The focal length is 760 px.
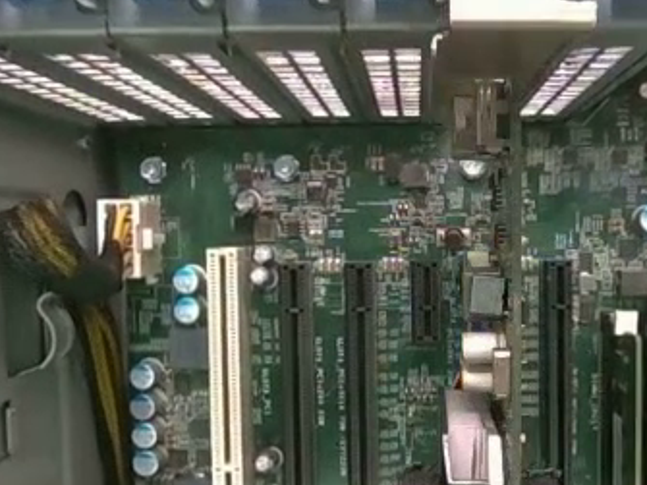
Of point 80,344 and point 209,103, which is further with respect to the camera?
point 80,344

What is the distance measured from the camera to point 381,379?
24.2cm

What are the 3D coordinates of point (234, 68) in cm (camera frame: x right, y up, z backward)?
(-1.8, 3.6, -16.5)

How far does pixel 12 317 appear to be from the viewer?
20.3 centimetres

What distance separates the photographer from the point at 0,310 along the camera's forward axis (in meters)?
0.20

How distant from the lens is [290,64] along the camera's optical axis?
16.3 centimetres

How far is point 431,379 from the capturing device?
0.788 ft

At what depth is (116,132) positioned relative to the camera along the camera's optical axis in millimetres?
255

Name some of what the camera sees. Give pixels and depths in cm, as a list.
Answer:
- motherboard (304,203): 24.7 cm

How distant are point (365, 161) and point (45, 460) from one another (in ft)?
0.41

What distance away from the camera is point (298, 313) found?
0.24 meters

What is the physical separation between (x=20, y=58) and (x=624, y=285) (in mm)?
175

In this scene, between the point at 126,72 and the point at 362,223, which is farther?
the point at 362,223

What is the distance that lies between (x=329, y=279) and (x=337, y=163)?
1.45 inches

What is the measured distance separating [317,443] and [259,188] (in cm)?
8.4

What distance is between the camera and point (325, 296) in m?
0.24

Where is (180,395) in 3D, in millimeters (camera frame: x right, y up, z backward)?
(-45, -49, -251)
